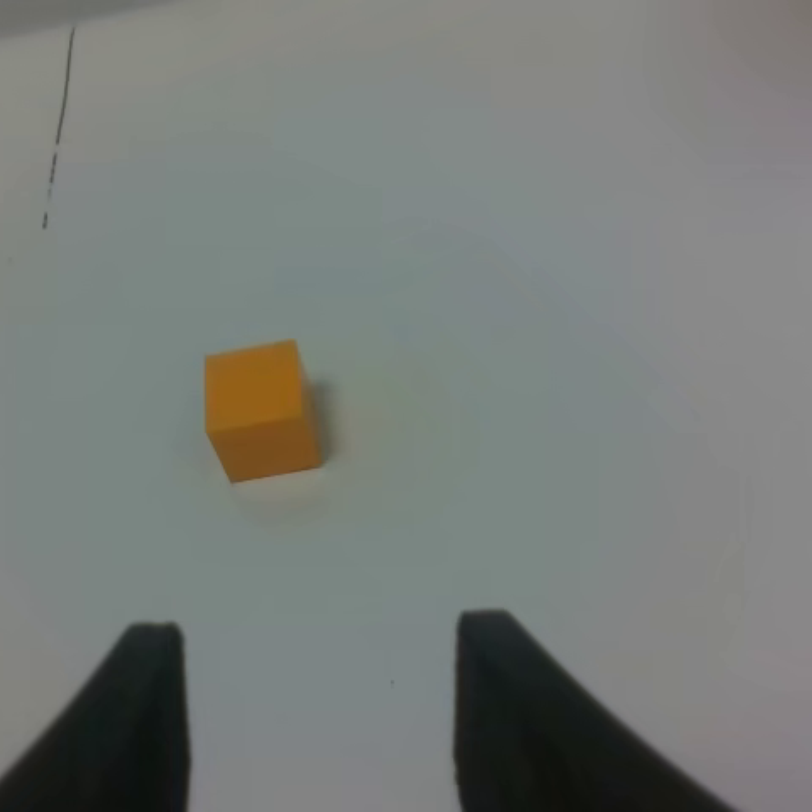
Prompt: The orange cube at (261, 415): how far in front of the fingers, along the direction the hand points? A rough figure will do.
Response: 28 centimeters.

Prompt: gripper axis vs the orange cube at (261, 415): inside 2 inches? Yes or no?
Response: No.

